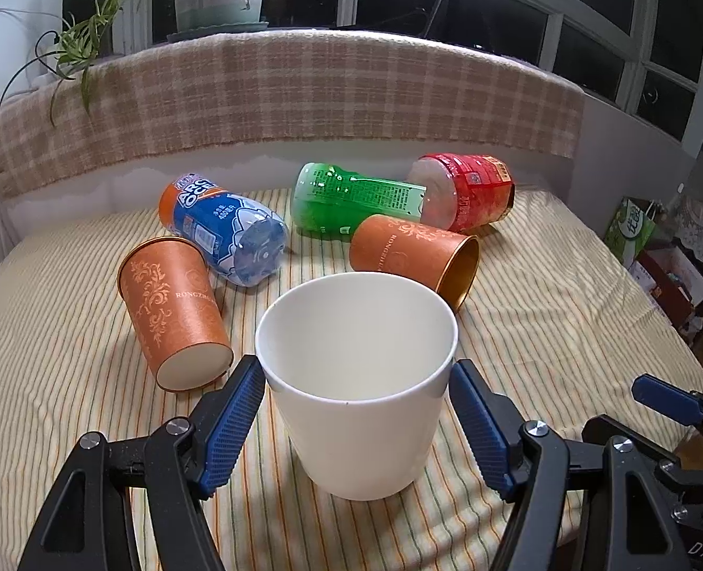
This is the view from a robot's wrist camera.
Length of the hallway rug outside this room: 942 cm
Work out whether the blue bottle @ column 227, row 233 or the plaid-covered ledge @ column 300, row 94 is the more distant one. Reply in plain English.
The plaid-covered ledge lies farther out.
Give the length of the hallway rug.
942 cm
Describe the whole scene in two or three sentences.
Several bottles with colourful labels and a couple of copper-coloured paper cups lie on a striped cloth, with a white container in front of them between two gripper fingers. Behind them is a plaid-covered ledge with a trailing plant at the left and dark windows above. Part of another black and blue gripper shows at the right edge.
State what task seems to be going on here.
The gripper seems to be picking up or moving a white container among scattered cups and bottles.
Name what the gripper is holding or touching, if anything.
A white cup-shaped container
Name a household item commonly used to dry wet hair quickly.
A hair dryer
